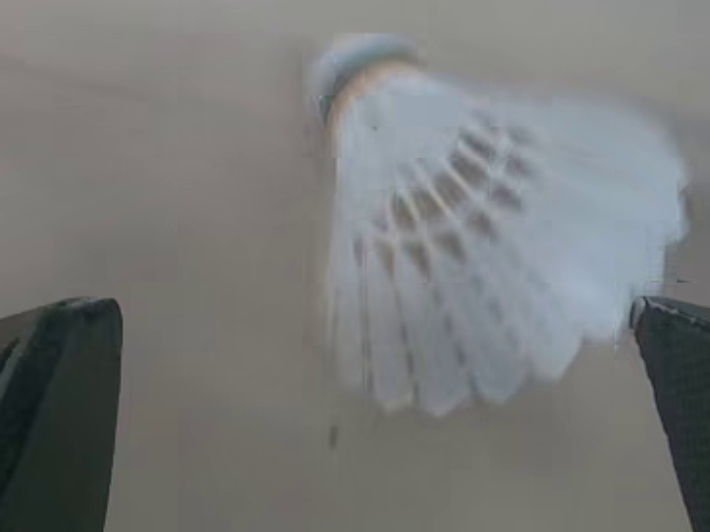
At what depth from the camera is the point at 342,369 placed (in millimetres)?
135

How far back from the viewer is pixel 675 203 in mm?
156

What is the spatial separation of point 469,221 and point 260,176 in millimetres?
43

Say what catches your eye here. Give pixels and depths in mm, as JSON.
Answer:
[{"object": "white shuttlecock", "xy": [488, 254], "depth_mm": 139}]

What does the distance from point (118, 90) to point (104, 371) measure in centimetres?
9.6

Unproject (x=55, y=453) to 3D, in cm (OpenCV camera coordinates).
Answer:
(-2.8, 1.7, 7.0)

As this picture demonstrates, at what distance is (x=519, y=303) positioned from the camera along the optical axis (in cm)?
13.6

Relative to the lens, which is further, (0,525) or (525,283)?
(525,283)

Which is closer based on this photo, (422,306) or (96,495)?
(96,495)

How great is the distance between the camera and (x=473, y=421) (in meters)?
0.128

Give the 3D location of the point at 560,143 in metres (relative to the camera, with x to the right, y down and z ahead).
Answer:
(0.039, -0.024, 0.150)

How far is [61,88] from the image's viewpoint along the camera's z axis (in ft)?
0.542

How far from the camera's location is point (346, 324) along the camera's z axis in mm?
138

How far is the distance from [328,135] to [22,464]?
11.1 cm

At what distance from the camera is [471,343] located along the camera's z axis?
13.4cm

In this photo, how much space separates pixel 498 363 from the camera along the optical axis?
0.133 metres

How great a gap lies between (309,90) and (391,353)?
2.56 inches
